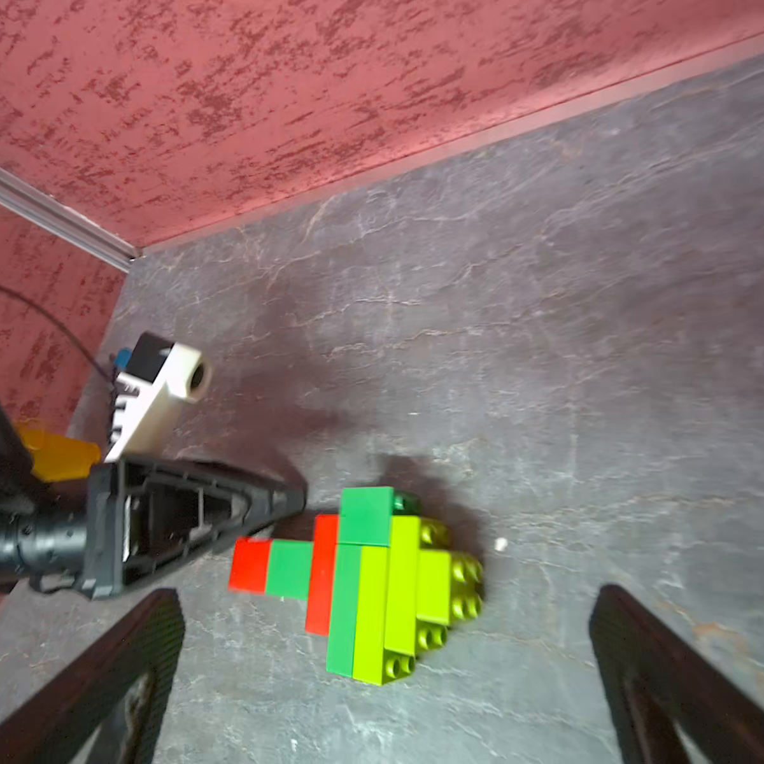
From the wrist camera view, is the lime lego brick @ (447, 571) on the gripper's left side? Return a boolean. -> False
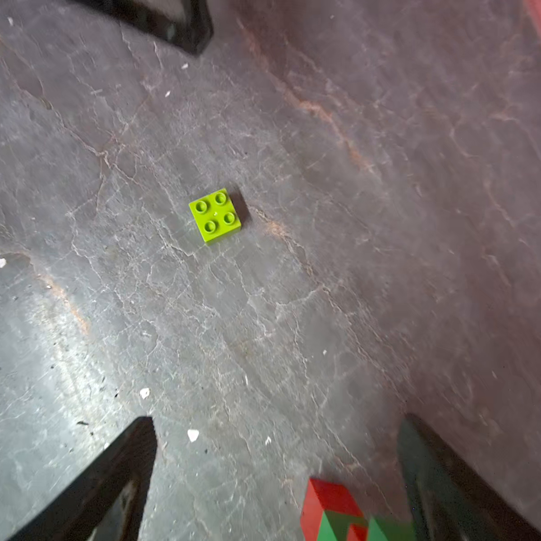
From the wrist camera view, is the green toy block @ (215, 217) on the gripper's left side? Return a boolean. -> True
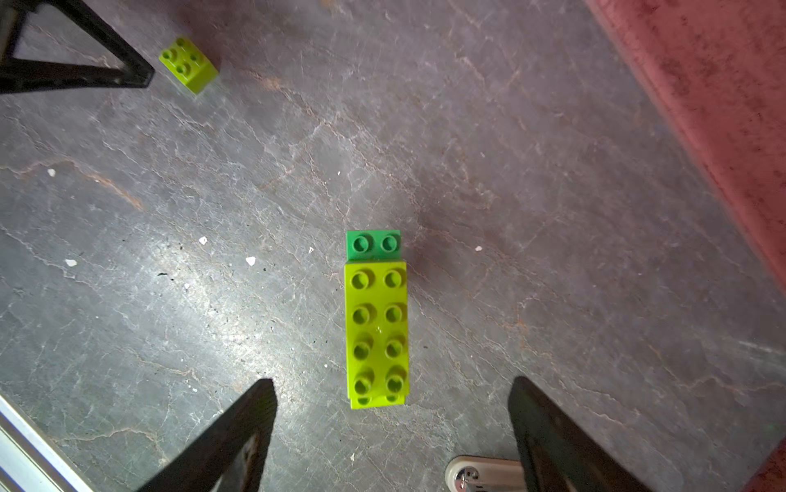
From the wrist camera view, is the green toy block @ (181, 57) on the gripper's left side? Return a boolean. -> True
